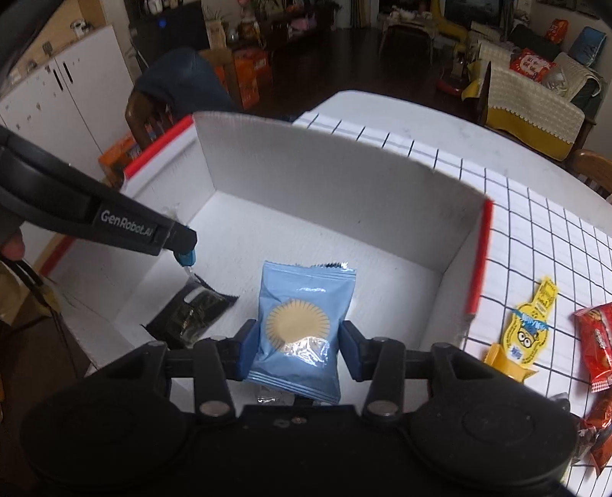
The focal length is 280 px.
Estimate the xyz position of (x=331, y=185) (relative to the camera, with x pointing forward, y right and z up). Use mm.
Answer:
(238, 27, 66)

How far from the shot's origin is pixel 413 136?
37.1 centimetres

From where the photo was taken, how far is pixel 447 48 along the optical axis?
254.3 centimetres

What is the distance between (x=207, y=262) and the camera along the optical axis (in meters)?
0.278

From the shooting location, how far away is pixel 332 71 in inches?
81.26

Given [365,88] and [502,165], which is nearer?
[502,165]

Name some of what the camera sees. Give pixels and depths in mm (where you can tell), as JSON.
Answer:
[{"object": "checked tablecloth", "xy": [536, 245], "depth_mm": 259}, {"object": "light blue cookie packet", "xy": [302, 325], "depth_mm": 137}, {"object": "yellow Minion snack", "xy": [528, 333], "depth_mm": 200}, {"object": "red packet", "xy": [597, 344]}]

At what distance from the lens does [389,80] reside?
1934 millimetres

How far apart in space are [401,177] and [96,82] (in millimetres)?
1721

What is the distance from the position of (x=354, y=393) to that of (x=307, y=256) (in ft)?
0.437

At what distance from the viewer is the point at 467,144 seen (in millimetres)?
362

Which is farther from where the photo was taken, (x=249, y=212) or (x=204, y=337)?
(x=249, y=212)

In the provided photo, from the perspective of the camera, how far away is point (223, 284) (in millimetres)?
264

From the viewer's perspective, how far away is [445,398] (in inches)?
2.19

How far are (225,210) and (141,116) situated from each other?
45.8cm

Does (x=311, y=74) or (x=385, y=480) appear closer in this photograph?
(x=385, y=480)

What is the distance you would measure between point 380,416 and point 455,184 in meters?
0.170

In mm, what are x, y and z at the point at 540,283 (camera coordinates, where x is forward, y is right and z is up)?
(234, 267, -23)
